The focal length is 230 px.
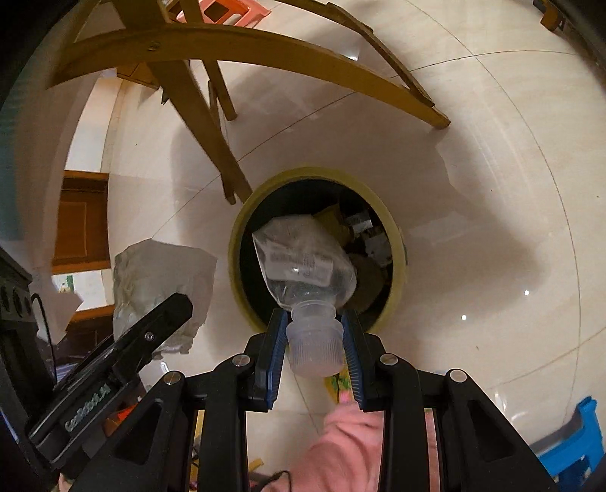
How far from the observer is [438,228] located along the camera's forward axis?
1.437 feet

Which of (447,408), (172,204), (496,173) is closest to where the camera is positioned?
(447,408)

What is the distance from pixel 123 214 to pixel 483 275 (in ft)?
4.62

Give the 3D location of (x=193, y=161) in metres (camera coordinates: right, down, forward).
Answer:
(-0.394, -0.321, 0.660)

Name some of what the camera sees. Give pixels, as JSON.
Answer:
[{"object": "blue stool", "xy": [568, 447]}, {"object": "clear plastic bottle", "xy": [303, 261]}]

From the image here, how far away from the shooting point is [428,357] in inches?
18.30

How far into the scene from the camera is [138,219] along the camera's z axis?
804 millimetres

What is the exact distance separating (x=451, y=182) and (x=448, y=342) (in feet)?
1.18

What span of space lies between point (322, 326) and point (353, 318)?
16 millimetres

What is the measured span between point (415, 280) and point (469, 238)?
153 millimetres

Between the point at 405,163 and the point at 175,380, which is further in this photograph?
the point at 405,163

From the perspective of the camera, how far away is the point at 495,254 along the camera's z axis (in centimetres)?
39.5

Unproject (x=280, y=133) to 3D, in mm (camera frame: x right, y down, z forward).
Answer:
(-80, -319, 534)

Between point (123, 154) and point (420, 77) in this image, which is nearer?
point (420, 77)

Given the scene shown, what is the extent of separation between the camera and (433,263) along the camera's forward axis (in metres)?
0.45

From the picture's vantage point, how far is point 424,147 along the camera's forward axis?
42.5cm

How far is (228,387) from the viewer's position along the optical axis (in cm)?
5.8

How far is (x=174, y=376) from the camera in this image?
0.06 metres
